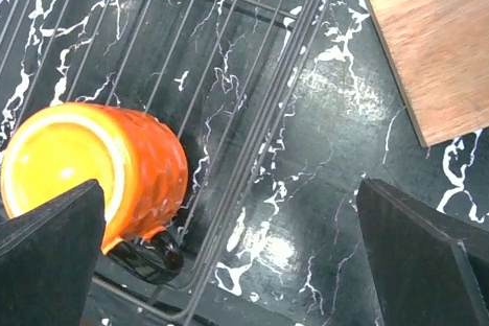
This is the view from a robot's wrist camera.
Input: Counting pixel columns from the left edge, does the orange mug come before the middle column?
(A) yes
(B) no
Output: A
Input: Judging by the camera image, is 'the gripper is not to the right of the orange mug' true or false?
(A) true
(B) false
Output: B
